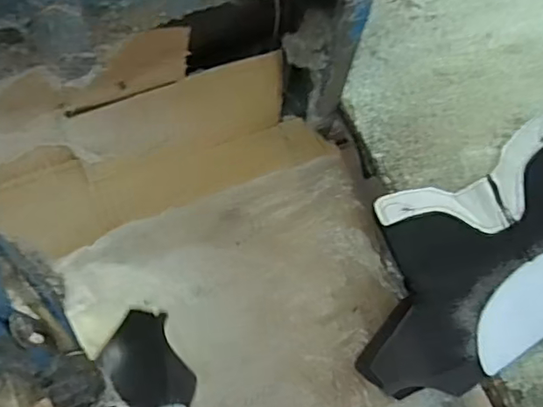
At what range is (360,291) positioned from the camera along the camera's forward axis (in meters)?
0.64

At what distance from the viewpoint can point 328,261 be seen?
0.66 m

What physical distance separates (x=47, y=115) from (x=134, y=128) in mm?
94

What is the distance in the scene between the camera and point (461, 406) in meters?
0.61

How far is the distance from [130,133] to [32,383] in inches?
15.23

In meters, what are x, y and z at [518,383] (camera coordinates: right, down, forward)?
(0.246, 0.182, 0.556)

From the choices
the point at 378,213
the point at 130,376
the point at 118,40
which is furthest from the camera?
the point at 378,213

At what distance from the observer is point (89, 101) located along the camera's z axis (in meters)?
0.55

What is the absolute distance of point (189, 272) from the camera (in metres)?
0.63

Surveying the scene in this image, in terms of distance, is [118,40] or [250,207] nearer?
[118,40]

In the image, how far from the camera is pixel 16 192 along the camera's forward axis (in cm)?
64.6

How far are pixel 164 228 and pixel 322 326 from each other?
210 millimetres

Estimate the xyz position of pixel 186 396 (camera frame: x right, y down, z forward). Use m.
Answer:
(-0.069, 0.157, 0.441)

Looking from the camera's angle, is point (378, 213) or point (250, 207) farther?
point (250, 207)

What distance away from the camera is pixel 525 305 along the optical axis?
22.16 inches

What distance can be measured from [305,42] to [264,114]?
0.14 m

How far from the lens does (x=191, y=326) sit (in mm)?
615

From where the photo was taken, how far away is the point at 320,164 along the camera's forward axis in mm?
690

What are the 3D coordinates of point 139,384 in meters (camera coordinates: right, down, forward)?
(-0.108, 0.149, 0.445)

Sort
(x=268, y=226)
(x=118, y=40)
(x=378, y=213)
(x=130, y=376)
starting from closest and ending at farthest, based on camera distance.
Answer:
(x=118, y=40), (x=130, y=376), (x=378, y=213), (x=268, y=226)

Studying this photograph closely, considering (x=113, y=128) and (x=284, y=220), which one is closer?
(x=113, y=128)

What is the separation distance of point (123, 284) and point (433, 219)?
0.35 m

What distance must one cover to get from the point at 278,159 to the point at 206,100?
128mm
